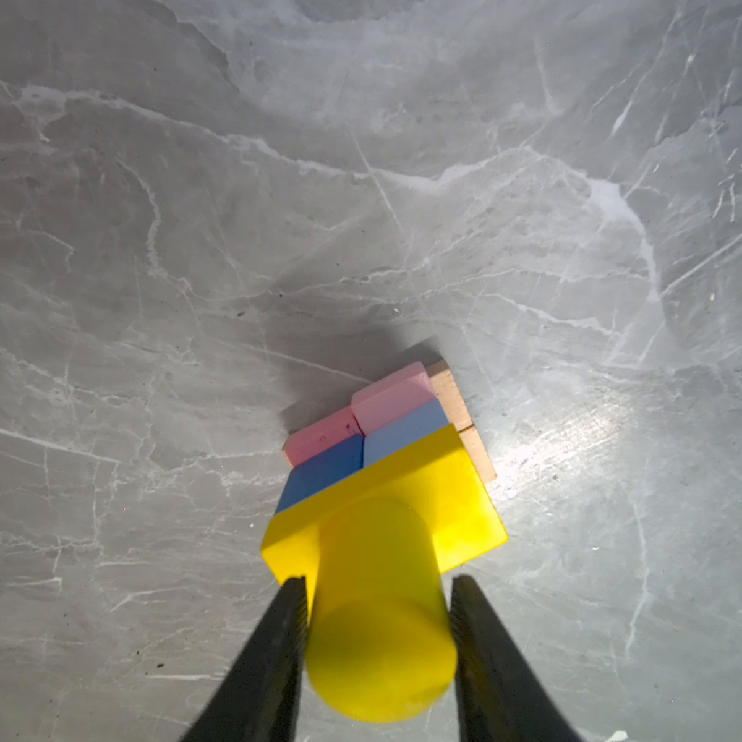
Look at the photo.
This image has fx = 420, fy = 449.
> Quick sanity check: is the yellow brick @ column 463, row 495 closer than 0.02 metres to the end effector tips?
No.
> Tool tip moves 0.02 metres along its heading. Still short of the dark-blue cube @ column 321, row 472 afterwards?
Yes.
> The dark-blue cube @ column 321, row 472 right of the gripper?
No.
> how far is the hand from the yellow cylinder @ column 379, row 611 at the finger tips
~0.019 metres.
